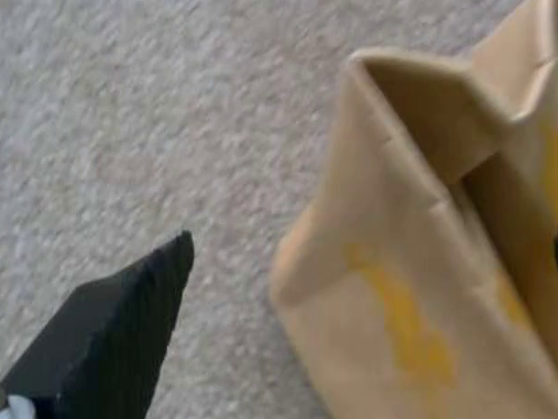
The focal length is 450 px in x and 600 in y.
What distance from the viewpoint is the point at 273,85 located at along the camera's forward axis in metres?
0.171

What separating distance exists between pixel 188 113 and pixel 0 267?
0.233 feet

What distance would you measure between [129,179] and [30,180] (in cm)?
3.1

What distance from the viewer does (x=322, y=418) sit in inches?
5.92

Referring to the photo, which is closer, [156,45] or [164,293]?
[164,293]

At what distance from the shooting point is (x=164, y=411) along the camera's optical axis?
0.150 meters

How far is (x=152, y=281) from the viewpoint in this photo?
0.101 metres

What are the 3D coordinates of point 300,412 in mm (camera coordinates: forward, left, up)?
(150, -7, -52)

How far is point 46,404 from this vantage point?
0.072 m

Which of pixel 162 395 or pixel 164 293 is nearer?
pixel 164 293

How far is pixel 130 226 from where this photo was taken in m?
0.160

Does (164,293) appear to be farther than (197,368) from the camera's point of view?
No

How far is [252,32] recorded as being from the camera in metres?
0.174

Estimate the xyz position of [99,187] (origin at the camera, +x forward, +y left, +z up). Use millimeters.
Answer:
(162, 60, 5)

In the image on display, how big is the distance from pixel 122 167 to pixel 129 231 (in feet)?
0.056

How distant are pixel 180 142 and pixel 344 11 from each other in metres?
0.073

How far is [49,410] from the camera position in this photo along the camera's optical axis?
0.237 ft

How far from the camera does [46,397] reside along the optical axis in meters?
0.072

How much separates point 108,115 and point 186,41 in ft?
0.112

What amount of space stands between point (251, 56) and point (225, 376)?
3.45 inches

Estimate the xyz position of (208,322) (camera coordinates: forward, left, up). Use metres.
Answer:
(0.155, 0.023, -0.029)
